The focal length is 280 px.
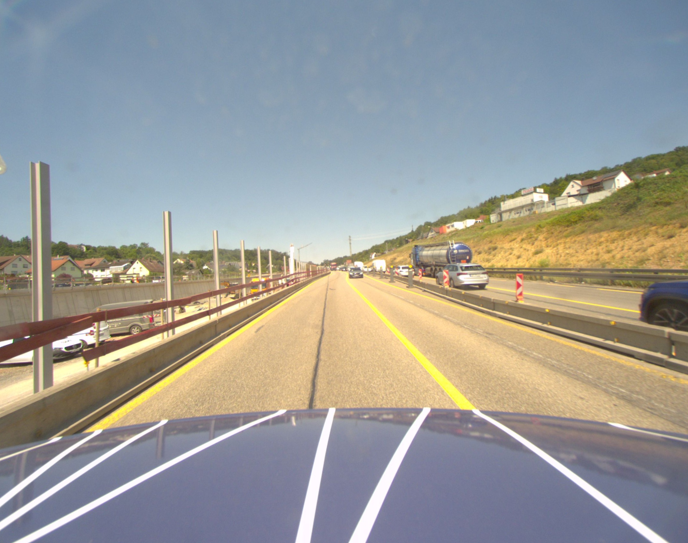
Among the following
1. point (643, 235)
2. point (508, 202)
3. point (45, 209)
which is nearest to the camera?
point (45, 209)

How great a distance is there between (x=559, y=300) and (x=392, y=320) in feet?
23.7

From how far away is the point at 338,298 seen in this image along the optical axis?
48.1ft

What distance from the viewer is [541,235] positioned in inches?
1308

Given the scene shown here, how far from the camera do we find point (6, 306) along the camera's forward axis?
74.4 feet

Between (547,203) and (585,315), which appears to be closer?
(585,315)

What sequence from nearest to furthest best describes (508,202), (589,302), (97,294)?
(589,302), (97,294), (508,202)

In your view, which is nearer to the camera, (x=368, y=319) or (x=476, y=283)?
(x=368, y=319)

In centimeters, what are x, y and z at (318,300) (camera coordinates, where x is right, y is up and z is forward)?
(-133, -148, 1395)

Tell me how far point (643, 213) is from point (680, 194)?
2123 mm

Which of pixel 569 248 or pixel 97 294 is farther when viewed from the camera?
pixel 97 294

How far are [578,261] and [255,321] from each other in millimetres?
24932

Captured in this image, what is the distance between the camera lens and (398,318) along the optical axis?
8.71 meters

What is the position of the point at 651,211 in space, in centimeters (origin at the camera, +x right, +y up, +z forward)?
(2262, 440, 2169)

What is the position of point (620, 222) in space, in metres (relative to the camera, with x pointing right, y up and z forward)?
(22.06, 3.93, 23.39)

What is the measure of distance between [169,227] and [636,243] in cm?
2802

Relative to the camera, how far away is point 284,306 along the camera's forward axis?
482 inches

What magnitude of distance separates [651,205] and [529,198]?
201 feet

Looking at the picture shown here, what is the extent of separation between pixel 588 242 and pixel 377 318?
2481cm

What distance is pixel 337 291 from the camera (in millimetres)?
18357

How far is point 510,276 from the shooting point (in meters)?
23.6

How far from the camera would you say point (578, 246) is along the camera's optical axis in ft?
81.2

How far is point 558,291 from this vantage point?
14100 mm
